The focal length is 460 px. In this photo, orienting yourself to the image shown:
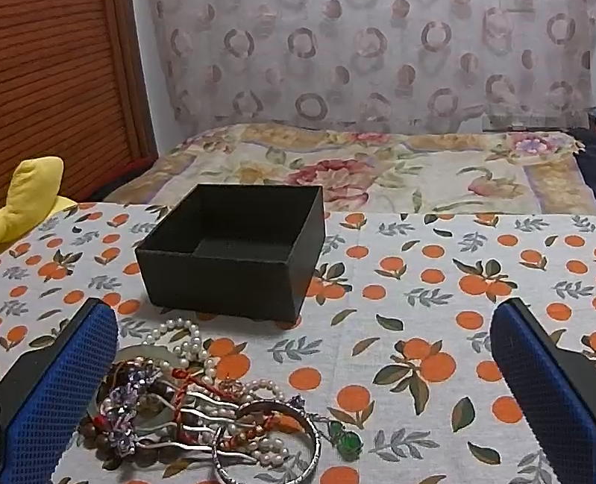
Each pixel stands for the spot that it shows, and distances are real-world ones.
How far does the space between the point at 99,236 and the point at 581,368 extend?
508mm

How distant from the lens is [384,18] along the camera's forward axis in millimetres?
1935

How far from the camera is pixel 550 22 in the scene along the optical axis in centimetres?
172.0

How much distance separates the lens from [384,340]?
323 millimetres

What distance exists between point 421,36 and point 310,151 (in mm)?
974

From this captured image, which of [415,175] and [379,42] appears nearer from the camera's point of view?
[415,175]

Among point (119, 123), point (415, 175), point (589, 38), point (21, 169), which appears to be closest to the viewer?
point (21, 169)

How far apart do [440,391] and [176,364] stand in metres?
0.172

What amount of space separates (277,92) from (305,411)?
2140 millimetres

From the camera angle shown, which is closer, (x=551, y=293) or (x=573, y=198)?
(x=551, y=293)

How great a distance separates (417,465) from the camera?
23.1 cm

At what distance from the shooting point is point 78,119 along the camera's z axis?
3.822ft

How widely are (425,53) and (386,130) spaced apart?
44.0 centimetres

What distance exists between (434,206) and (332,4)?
1359mm

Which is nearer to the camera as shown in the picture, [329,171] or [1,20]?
[1,20]

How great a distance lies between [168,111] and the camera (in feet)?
7.968

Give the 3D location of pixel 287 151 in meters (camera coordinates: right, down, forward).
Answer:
(-0.034, -0.293, 1.477)

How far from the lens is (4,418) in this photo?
69 millimetres

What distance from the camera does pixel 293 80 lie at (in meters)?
2.186

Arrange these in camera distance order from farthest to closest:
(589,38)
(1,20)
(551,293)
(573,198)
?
(589,38) → (573,198) → (1,20) → (551,293)

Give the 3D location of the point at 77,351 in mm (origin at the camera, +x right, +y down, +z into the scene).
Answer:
(-50, 26, 94)

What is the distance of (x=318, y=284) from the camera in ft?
1.277

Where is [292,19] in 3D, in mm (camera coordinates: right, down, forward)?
(-31, -1067, 2028)
